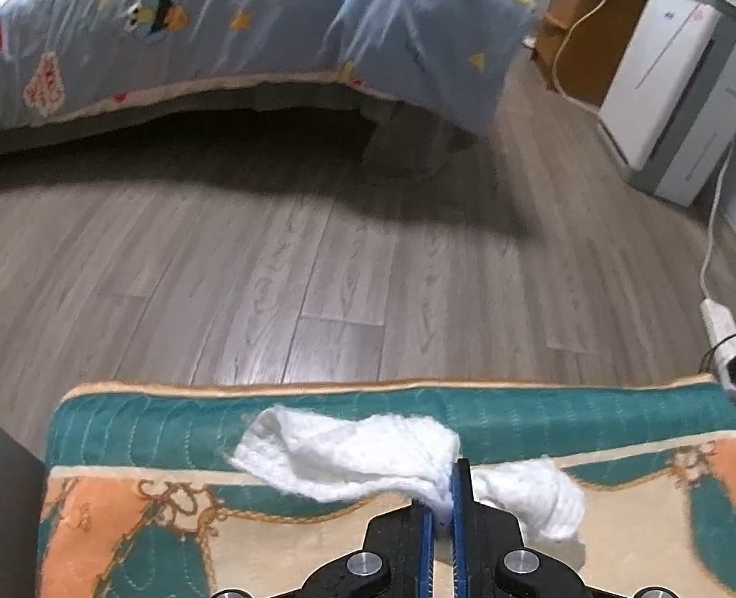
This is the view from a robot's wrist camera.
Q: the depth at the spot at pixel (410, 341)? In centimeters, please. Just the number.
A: 57.3
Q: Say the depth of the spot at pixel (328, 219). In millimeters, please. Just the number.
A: 726
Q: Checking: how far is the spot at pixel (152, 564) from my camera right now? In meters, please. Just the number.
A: 0.177
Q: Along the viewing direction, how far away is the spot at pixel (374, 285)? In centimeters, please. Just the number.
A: 63.6
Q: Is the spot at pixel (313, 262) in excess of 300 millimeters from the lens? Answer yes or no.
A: yes
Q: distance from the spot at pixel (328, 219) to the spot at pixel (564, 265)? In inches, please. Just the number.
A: 16.2
